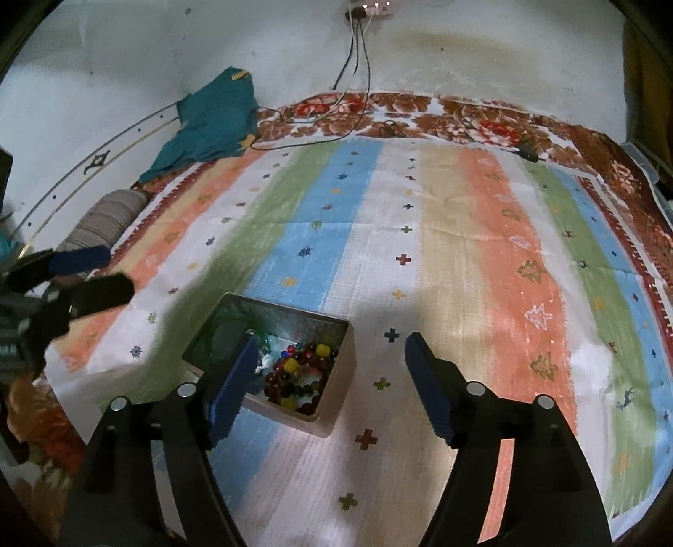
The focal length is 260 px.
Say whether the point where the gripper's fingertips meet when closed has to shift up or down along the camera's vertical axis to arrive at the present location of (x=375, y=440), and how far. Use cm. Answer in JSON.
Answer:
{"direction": "down", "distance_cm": 10.6}

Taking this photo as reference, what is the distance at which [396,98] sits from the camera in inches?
30.02

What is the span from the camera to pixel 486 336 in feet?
0.80

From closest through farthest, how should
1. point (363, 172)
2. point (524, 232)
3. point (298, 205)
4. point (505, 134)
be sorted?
point (524, 232) < point (298, 205) < point (363, 172) < point (505, 134)

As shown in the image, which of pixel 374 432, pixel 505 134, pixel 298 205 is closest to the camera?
pixel 374 432

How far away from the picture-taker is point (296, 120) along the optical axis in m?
0.82

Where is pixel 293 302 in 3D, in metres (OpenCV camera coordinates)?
(-0.053, 0.034, 0.316)

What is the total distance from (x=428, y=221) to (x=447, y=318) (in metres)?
0.17

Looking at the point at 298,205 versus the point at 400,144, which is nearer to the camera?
the point at 298,205

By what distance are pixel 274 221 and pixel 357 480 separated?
1.318 feet

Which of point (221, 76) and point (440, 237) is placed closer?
point (440, 237)

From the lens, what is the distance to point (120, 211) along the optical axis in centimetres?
53.9

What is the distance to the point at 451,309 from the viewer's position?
0.902 ft

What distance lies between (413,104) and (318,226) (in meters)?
0.68

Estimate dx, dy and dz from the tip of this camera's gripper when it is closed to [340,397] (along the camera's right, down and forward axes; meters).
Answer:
(0.003, 0.070, 0.078)

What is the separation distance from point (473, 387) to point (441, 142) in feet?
2.32

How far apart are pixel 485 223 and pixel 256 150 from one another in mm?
677

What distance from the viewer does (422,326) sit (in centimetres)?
26.5

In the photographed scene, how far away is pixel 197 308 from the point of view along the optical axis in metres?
0.32

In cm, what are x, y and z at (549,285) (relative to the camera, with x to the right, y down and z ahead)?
(29.4, 1.5, 26.8)

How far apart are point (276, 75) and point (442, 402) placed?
1.19 m

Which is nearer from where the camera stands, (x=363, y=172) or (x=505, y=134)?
(x=363, y=172)

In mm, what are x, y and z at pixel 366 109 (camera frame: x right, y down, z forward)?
(109, -596, 792)

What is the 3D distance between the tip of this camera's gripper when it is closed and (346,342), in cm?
7.3

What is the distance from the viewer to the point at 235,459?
18.3cm

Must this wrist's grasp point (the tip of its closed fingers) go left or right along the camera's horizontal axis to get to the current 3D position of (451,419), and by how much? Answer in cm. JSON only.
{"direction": "right", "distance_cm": 3.5}

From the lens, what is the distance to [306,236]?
1.307 ft
